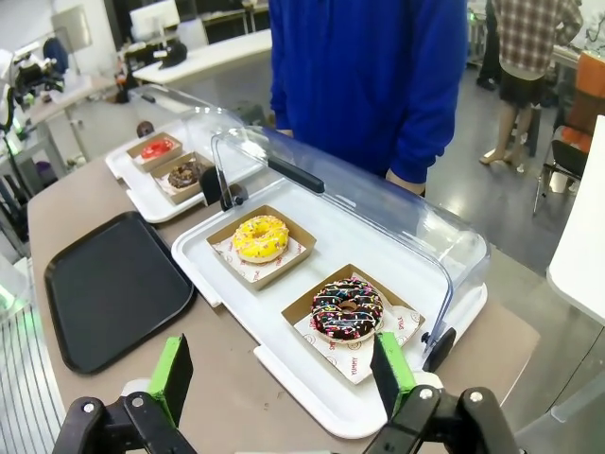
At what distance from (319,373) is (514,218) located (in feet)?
6.08

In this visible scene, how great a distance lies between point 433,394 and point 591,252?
0.65 m

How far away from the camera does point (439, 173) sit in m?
2.15

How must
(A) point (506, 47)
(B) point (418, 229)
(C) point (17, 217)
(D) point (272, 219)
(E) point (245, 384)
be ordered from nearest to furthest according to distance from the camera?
1. (B) point (418, 229)
2. (E) point (245, 384)
3. (D) point (272, 219)
4. (A) point (506, 47)
5. (C) point (17, 217)

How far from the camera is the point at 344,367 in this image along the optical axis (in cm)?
40.3

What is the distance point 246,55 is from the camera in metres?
1.71

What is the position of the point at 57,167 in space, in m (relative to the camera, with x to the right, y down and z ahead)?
(-1.621, -0.436, 1.814)

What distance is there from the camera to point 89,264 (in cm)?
59.6

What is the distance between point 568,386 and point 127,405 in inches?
60.28

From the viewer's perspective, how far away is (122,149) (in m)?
0.91

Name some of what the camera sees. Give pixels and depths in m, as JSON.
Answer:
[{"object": "dark sprinkled donut", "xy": [345, 308], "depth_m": 0.430}]

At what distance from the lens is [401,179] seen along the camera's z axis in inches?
28.60

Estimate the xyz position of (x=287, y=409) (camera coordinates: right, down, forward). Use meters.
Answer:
(-0.018, 0.212, 0.377)

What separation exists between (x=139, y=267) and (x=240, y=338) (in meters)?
0.26

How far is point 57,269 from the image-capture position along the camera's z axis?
596 millimetres

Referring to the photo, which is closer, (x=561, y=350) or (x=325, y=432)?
(x=325, y=432)

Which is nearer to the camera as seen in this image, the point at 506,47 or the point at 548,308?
the point at 548,308

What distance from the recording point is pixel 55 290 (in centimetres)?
55.2
